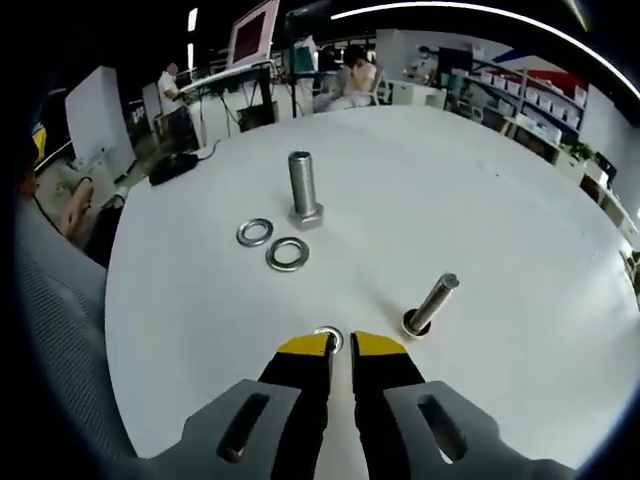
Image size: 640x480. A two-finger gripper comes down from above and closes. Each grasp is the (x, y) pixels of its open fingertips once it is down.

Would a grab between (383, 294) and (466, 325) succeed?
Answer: Yes

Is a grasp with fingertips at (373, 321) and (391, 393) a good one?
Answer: No

